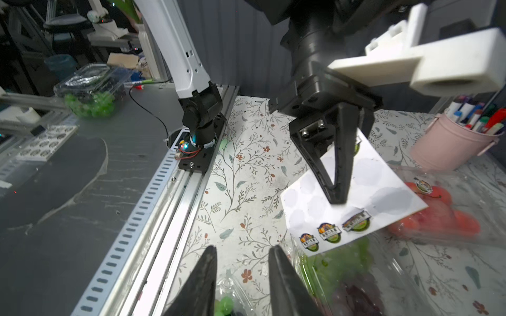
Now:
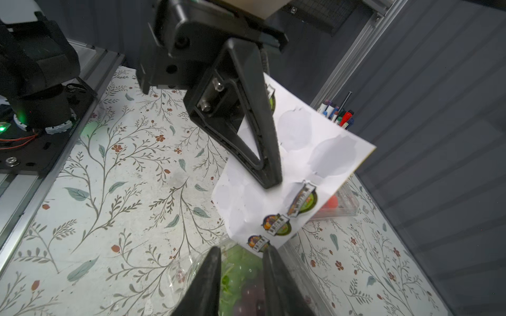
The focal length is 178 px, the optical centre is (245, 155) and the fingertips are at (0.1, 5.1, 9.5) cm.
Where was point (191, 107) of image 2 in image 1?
[294, 130]
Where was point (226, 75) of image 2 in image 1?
[329, 121]
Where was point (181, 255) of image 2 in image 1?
[285, 241]
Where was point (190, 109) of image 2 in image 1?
[293, 131]
